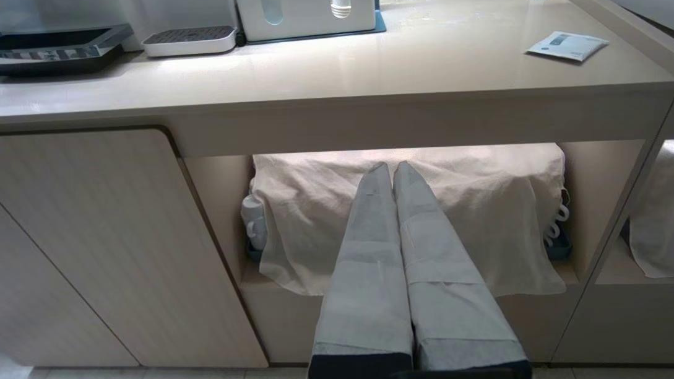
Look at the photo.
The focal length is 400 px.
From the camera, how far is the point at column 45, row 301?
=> 1060 mm
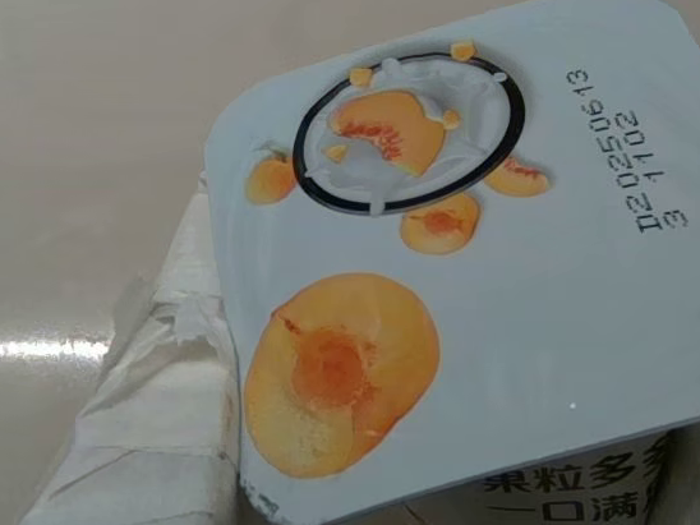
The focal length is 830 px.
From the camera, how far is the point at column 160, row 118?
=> 196 mm
